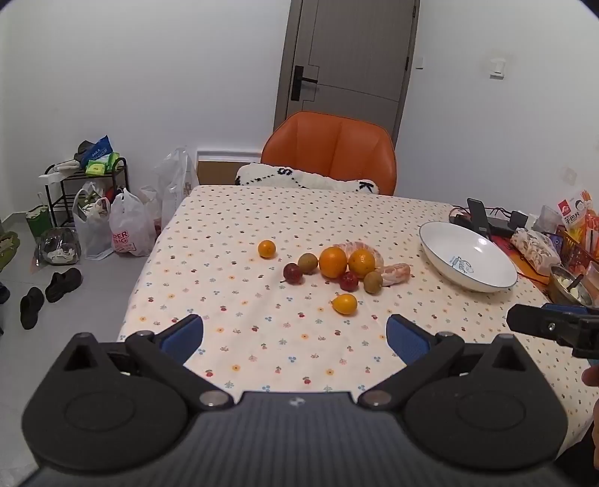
Robot gripper fingers open to 2cm: is the small orange at (333,259) too wide to fit between them? Return a boolean. -> true
In camera-relative terms, what left/right, up/down and forward/back movement carries the small orange at (333,259) to the position of the brown fruit at (373,280)? -> right: 5.3cm; down: 2.7cm; back: 0.5cm
